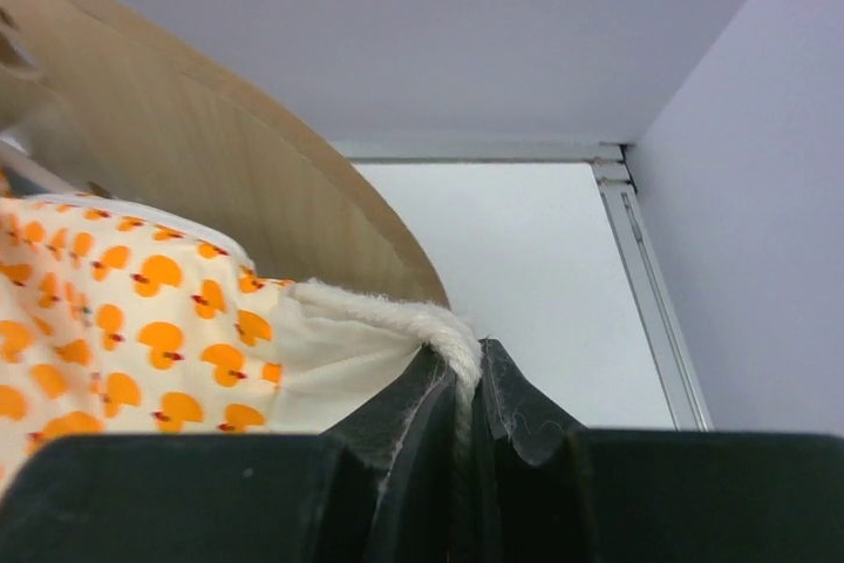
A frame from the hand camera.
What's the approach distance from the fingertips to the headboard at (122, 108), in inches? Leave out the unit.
6
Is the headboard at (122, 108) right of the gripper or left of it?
left
